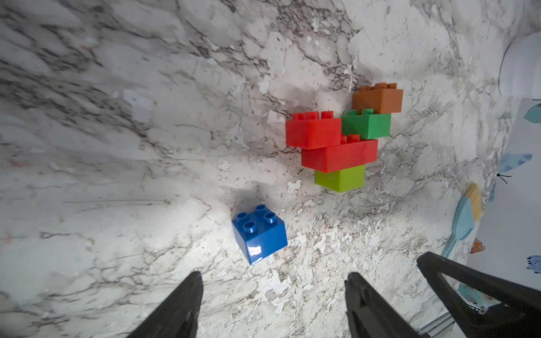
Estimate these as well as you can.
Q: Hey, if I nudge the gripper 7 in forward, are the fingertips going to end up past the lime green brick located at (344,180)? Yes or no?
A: Yes.
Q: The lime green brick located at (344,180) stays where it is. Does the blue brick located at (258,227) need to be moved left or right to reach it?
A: Right.
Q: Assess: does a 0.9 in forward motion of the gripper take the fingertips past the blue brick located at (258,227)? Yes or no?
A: No.
